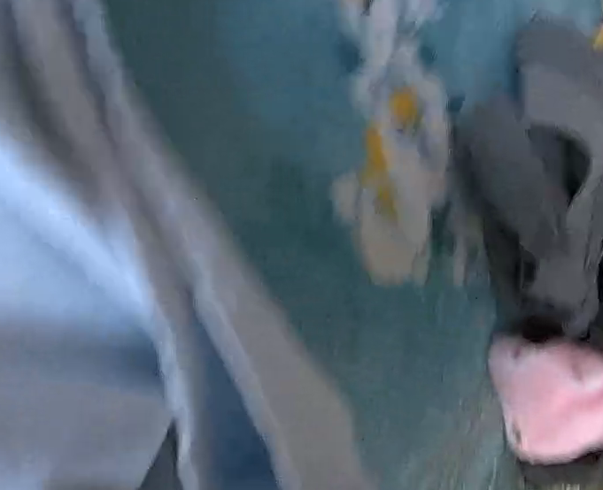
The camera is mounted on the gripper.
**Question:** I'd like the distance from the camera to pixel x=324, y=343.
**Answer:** 8.2 inches

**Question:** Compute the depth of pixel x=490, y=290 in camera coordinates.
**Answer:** 12.9 inches

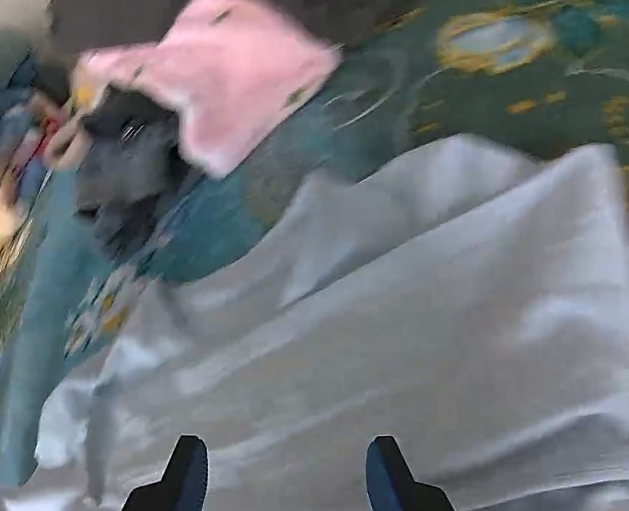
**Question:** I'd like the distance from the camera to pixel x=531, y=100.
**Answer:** 8.0 inches

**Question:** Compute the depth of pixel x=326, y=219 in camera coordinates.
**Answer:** 8.9 inches

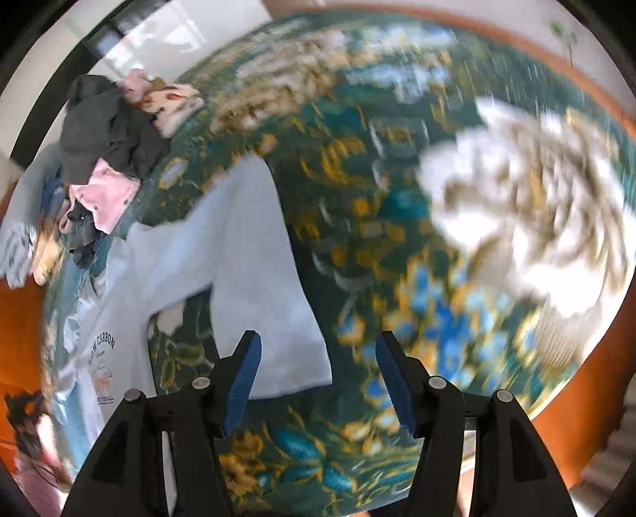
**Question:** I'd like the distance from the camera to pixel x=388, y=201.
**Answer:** 6.5 inches

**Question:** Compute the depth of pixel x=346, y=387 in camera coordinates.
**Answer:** 5.4 inches

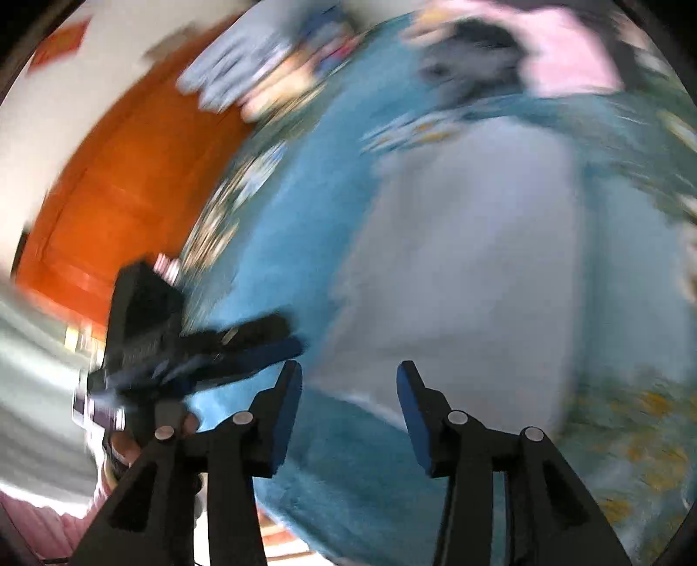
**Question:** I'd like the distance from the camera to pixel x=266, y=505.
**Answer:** 8.1 inches

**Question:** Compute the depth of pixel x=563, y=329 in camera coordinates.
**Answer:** 4.9 inches

